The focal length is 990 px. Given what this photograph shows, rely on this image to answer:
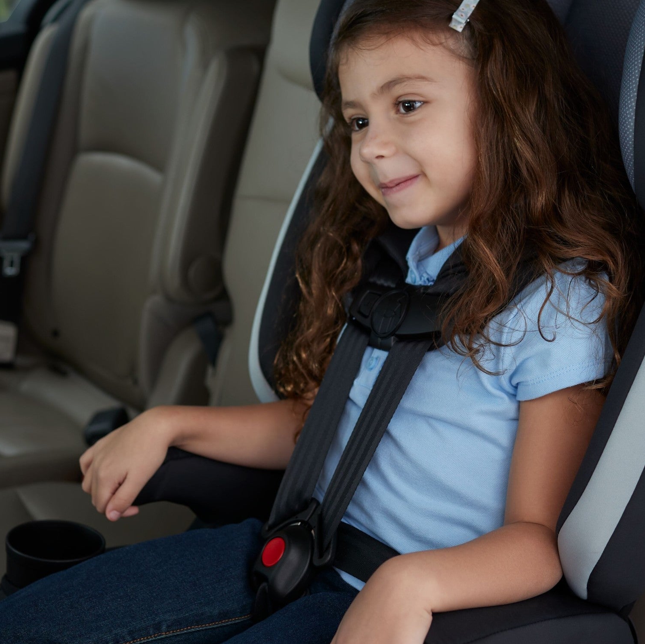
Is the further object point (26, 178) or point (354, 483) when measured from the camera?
point (26, 178)

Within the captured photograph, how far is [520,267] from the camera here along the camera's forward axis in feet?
3.48

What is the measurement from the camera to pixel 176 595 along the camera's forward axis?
3.62 feet

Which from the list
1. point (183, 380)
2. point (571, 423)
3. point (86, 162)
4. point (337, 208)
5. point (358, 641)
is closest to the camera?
point (358, 641)

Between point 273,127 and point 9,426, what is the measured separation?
0.83 m

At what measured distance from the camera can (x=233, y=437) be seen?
128cm

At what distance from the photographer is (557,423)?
3.30 feet

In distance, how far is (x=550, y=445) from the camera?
3.29 ft

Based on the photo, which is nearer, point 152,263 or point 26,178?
point 152,263

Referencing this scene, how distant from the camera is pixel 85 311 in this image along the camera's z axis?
7.38 feet

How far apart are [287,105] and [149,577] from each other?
0.91 m

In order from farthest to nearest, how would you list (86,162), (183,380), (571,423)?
(86,162)
(183,380)
(571,423)

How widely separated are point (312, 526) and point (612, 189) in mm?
510

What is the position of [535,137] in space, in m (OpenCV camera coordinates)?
(0.23, -0.20, 1.08)

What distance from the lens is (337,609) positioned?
1.06m

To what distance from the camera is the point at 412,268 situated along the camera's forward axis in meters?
1.24

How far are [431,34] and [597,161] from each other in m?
0.23

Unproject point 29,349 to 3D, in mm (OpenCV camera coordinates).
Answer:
(-727, 67, 2477)

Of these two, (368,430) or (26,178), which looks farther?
(26,178)

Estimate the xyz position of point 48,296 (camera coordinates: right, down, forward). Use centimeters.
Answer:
(-66, -6, 239)

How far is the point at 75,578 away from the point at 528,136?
2.31 feet

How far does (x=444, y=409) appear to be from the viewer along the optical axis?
111cm

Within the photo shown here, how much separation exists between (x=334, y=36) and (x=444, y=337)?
40 cm
